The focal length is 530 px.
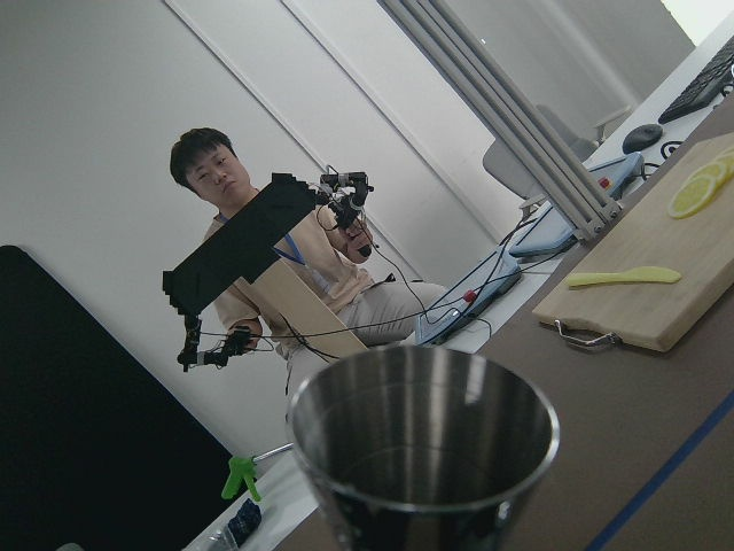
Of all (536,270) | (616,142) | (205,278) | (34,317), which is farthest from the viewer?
(34,317)

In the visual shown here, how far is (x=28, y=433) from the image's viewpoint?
2.246 metres

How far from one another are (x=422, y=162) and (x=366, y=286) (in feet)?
3.741

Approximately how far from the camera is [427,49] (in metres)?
0.717

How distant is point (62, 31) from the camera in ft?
7.940

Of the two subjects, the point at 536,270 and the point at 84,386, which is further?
the point at 84,386

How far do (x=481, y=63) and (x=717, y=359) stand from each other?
0.486 metres

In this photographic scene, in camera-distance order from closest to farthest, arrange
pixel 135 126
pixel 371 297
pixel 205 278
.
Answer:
pixel 205 278, pixel 371 297, pixel 135 126

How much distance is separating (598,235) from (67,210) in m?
2.366

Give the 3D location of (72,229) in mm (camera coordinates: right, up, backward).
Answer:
(-1326, 223, -2397)

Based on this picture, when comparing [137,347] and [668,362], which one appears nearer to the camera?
[668,362]

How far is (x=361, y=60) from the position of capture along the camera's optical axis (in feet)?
8.760

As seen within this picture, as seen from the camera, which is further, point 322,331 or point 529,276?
point 322,331

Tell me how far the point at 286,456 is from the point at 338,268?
0.674m

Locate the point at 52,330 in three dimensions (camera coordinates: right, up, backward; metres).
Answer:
(-1.368, -0.223, -2.310)

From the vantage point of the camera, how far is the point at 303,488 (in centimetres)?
112.0

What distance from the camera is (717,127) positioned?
75.0 cm

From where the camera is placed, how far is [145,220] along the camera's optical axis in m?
2.454

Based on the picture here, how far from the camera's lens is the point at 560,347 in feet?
1.958

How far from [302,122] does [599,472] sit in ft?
8.029

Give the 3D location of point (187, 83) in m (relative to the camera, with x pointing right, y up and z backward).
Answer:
(-0.850, 0.922, -2.516)

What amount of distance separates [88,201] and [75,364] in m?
0.729

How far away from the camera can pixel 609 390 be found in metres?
0.474
